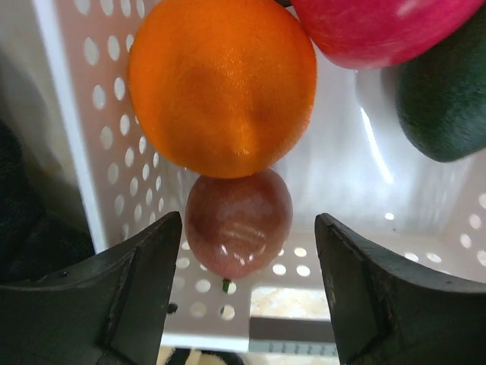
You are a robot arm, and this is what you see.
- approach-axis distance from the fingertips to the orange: 1.0 cm
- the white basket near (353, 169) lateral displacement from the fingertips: 6.6 cm right
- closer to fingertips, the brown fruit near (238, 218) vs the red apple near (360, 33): the brown fruit
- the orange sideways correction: 0.9 cm left
